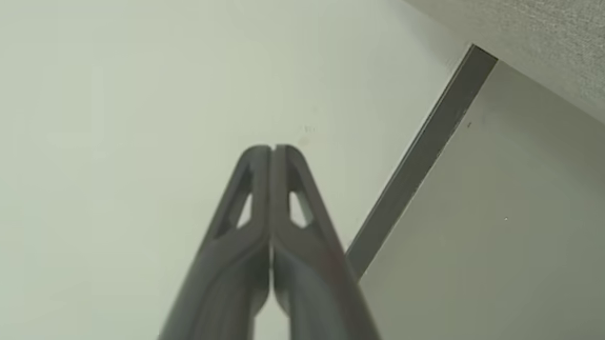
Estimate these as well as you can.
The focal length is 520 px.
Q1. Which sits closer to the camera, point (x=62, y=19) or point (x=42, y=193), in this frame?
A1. Point (x=62, y=19)

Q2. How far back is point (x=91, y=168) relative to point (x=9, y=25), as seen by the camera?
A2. Approx. 11.8cm

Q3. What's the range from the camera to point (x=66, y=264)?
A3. Approx. 72.3cm

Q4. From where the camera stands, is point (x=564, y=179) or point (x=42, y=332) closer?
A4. Point (x=564, y=179)

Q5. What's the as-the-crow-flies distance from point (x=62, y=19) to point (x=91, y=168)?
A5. Approx. 19.4cm

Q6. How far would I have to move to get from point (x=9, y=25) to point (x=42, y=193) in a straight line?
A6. Approx. 22.1cm

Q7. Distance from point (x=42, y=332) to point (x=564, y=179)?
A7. Approx. 75.8cm

